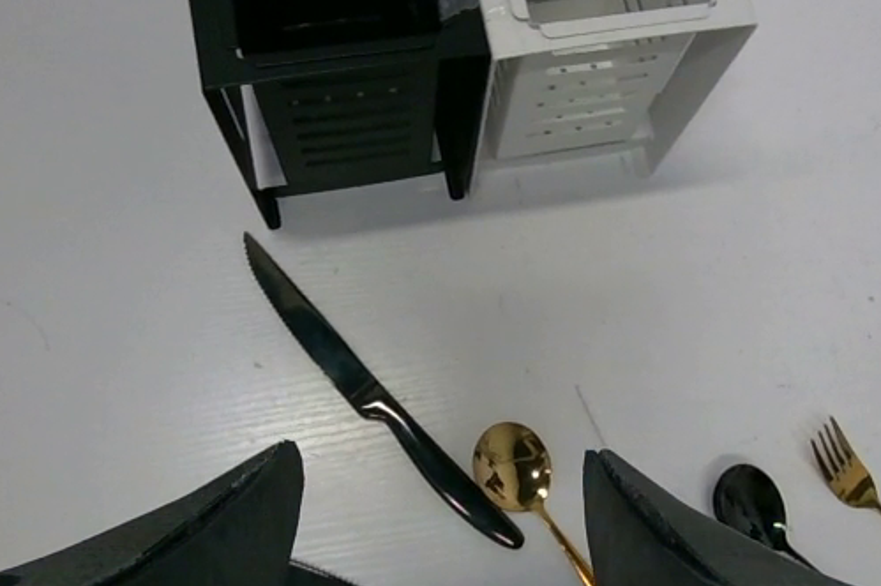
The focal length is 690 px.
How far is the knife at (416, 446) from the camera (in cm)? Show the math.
Actual size ≈ 20.0 cm
Edges: (249, 264), (508, 546)
Apparent size = √((508 - 249)² + (546 - 264)²) = 383 px
Depth = focal length · actual size / apparent size = 690 · 20.0 / 383 = 36.0 cm
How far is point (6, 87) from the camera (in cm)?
37.4
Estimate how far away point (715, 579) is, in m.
0.079
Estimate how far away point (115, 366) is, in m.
0.353
